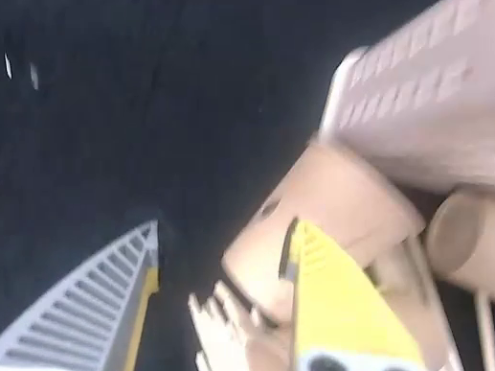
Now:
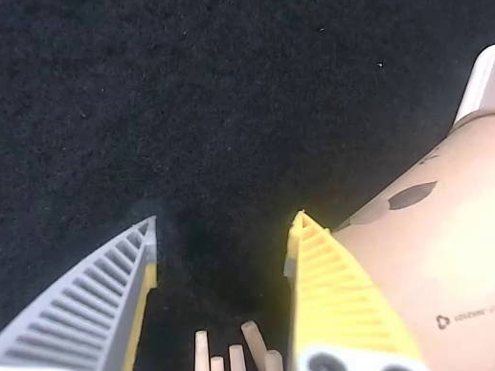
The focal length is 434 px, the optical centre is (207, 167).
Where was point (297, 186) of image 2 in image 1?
[235, 208]
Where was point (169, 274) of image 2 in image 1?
[173, 281]
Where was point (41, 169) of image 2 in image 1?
[88, 247]
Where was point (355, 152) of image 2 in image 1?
[268, 174]
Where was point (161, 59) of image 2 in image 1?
[131, 164]
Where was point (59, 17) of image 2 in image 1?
[68, 162]
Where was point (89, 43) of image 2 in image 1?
[89, 170]
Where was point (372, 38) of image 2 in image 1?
[262, 93]
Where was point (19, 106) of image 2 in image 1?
[66, 219]
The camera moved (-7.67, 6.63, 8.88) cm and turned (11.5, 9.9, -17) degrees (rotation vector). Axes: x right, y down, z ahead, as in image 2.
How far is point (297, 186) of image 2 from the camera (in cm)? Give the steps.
Same point in image 1: (235, 208)
Lens distortion: small
With the camera's turn undone = (235, 208) rotated by (-11.5, -9.9, 17) degrees = (133, 294)
Shift in x = 133 − 297 = -164 px
Pixels from centre = 133 − 207 = -74 px
Depth = (focal length × move right − pixels from centre × move ahead) ÷ shift = (434 × (-7.67) − (-74) × 8.88) ÷ (-164) = (-3328.78 − (-657.12)) ÷ (-164) = -2671.66 ÷ (-164) = 16.3 cm
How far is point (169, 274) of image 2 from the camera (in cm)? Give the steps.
Same point in image 1: (173, 281)
Lens distortion: small
With the camera's turn undone = (173, 281) rotated by (-11.5, -9.9, 17) degrees = (41, 357)
Shift in x = 41 − 169 = -128 px
Pixels from centre = 41 − 207 = -166 px
Depth = (focal length × move right − pixels from centre × move ahead) ÷ shift = (434 × (-7.67) − (-166) × 8.88) ÷ (-128) = (-3328.78 − (-1474.08)) ÷ (-128) = -1854.7 ÷ (-128) = 14.5 cm
